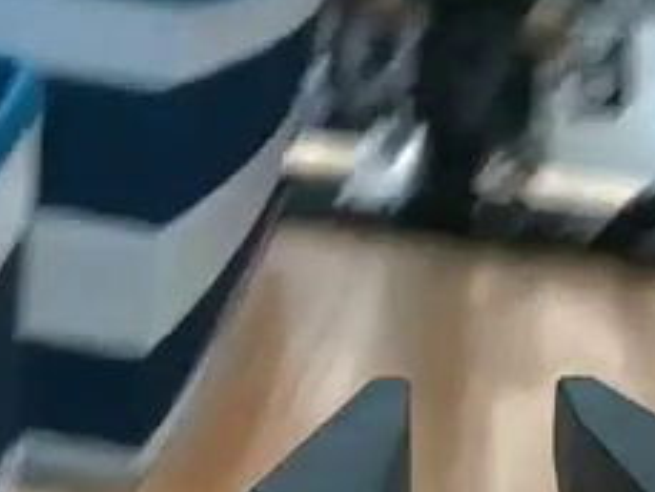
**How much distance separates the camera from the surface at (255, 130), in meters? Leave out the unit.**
0.483

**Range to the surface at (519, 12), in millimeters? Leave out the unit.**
531

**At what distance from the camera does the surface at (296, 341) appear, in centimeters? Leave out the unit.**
61.0

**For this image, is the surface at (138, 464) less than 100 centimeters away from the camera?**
Yes.

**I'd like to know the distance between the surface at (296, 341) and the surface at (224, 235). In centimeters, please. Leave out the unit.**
14.0

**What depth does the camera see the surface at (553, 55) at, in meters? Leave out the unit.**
0.536

